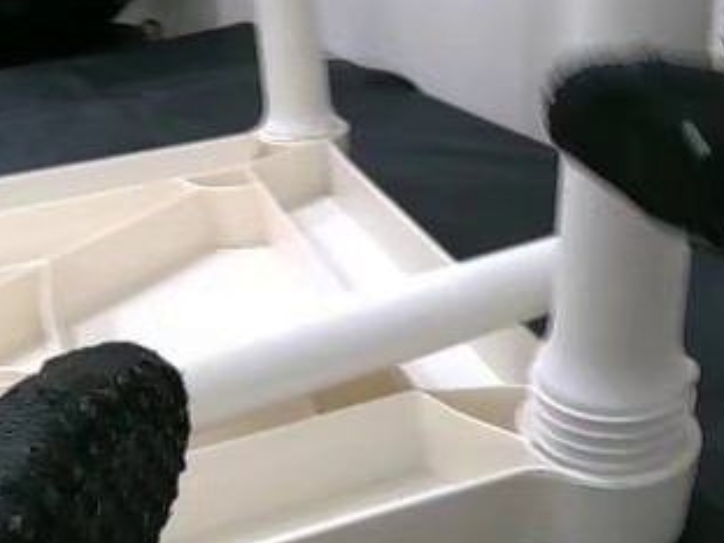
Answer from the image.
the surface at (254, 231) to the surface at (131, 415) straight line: 433 mm
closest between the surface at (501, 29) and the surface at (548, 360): The surface at (548, 360)
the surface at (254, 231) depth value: 517 mm
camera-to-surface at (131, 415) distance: 87 mm
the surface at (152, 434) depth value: 92 mm
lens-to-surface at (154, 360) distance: 97 mm
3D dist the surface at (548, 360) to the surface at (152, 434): 206 mm
